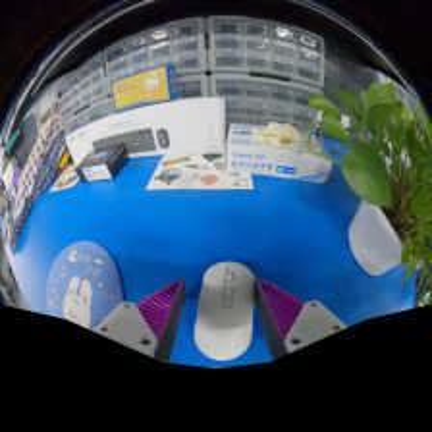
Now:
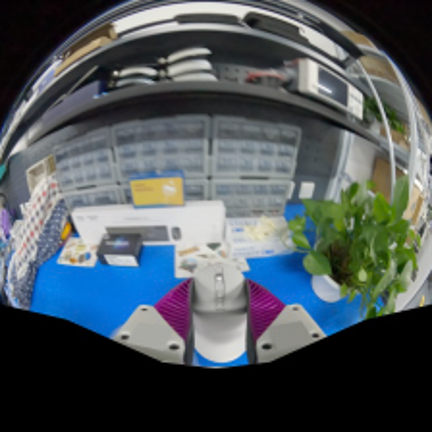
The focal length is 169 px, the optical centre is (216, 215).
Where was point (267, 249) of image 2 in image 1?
[284, 165]
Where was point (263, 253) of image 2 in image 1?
[278, 170]
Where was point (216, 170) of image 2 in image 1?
[216, 64]
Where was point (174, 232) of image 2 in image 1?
[160, 137]
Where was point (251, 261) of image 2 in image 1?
[259, 179]
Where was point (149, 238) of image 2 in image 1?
[134, 148]
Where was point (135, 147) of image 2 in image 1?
[125, 57]
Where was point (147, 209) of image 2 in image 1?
[129, 110]
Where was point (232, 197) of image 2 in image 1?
[241, 99]
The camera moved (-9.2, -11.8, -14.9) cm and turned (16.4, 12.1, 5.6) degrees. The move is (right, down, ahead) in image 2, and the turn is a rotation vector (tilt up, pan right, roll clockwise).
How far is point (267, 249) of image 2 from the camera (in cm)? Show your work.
In image 1: (284, 165)
Lens distortion: too large to triangulate
Depth ≈ 48.5 cm
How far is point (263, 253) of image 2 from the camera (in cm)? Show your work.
In image 1: (278, 170)
Lens distortion: too large to triangulate
Depth ≈ 49.4 cm
